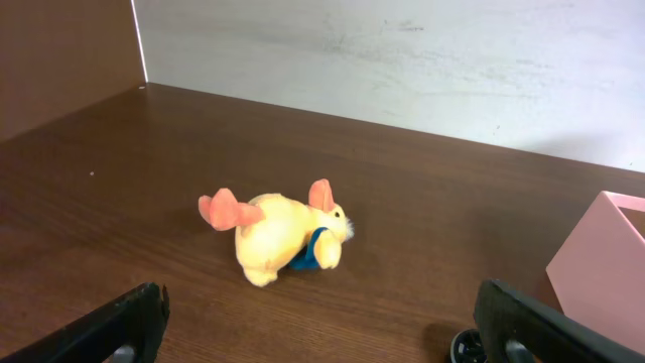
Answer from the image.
From this vantage point, how far off is the spot at <54, 140>? Tell me briefly. Its depth is about 47.4 cm.
Looking from the camera, how much further away is the spot at <252, 70> than the spot at <60, 164>? Tell me briefly. The spot at <252, 70> sits 21.2 cm further back.
For this photo, is the spot at <223, 329> or the spot at <484, 52> closer to the camera? Tell me briefly. The nearer one is the spot at <223, 329>.
From the camera, how far is the spot at <114, 287>? Tell me briefly. Depth: 27.7 cm.
distance camera the spot at <300, 280>
Tell me briefly. The depth is 30.1 cm.
how far is it the spot at <252, 70> to the spot at <223, 329>
Tell me briefly. 51.0 cm
